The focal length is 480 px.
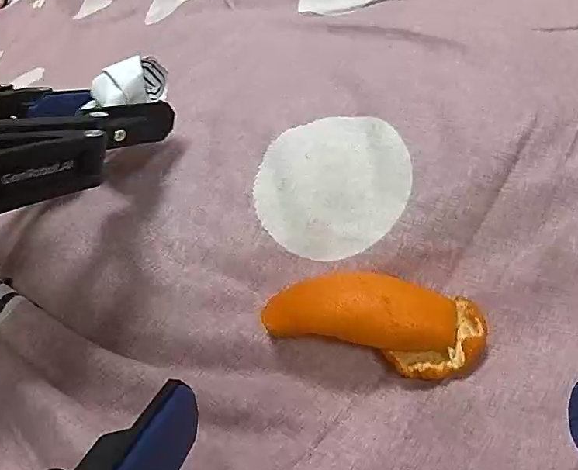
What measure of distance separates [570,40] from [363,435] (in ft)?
0.74

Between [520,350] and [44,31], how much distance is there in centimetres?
64.2

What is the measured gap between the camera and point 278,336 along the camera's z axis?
7.23 inches

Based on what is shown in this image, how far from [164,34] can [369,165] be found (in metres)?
0.26

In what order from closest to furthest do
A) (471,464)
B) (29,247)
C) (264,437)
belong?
(471,464), (264,437), (29,247)

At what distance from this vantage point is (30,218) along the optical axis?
22.9 cm

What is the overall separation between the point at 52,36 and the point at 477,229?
0.55m

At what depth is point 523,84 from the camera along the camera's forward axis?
0.644 ft

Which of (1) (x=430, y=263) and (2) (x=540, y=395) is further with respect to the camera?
(1) (x=430, y=263)

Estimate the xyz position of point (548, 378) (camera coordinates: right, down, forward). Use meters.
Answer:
(0.088, 0.050, 0.142)

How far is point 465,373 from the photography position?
6.34 inches

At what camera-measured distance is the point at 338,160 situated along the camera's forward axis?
20.9 cm

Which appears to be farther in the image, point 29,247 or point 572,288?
point 29,247

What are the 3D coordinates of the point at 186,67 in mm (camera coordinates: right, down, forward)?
(-72, -112, 305)

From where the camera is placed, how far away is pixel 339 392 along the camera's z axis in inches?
6.94

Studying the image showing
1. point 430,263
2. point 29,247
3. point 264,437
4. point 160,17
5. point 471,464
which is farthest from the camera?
point 160,17

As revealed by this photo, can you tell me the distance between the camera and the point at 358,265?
7.60 inches

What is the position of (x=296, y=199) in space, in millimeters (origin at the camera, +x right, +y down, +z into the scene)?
(3, -15, 206)

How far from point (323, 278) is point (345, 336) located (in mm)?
25

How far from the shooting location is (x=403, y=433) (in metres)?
0.16

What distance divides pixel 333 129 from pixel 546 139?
9.6 centimetres

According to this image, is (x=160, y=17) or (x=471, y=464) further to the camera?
(x=160, y=17)

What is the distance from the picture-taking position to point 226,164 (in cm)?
22.2
